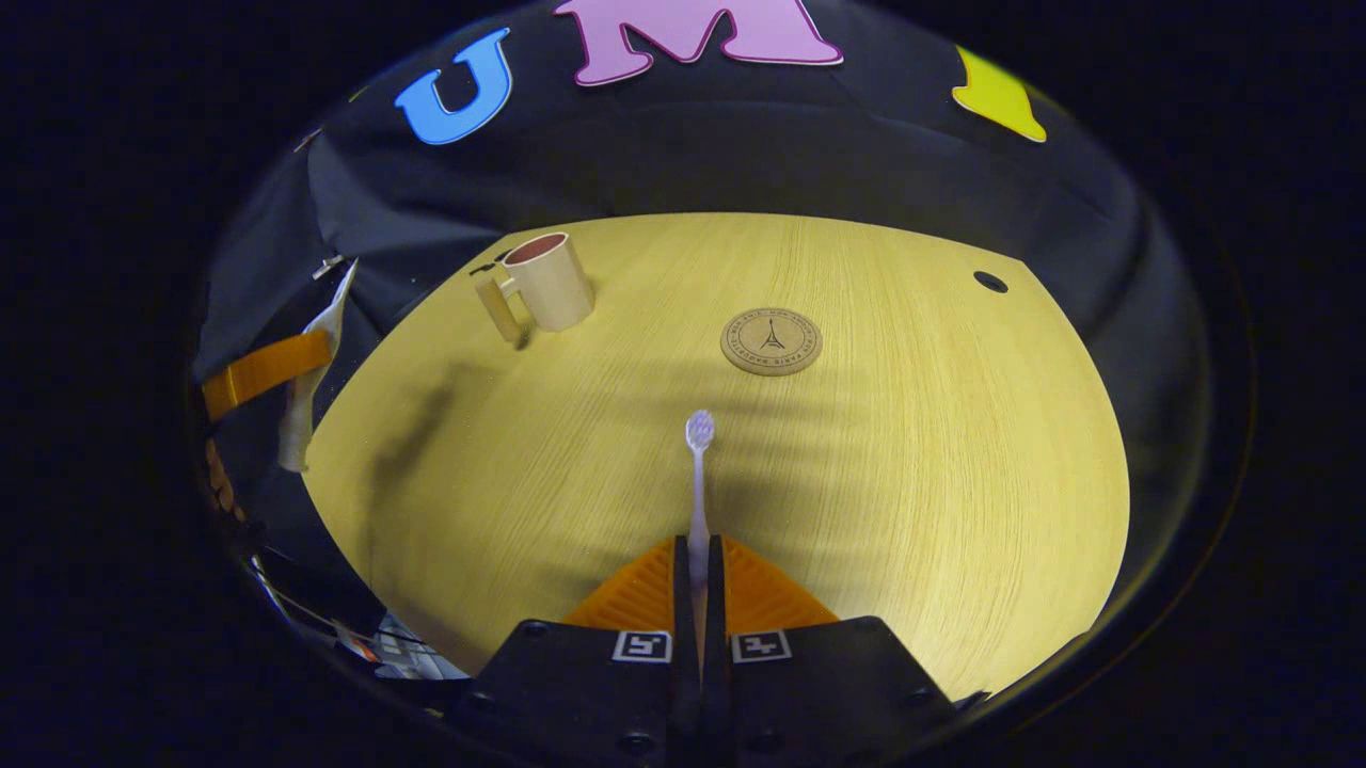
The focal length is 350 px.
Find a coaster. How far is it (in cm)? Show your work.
Position in the image: (771, 337)
Edge pixels: (721, 342), (821, 342)
Span in pixels = 821 − 721 = 100 px
Physical span ≈ 8.9 cm
Depth = focal length × physical span ÷ span in pixels = 350 × 8.9 ÷ 100 = 31.1 cm
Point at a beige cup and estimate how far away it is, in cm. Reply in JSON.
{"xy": [548, 278], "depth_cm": 30.2}
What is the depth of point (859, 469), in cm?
20.8
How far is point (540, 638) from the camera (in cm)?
6.1
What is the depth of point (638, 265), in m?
0.424
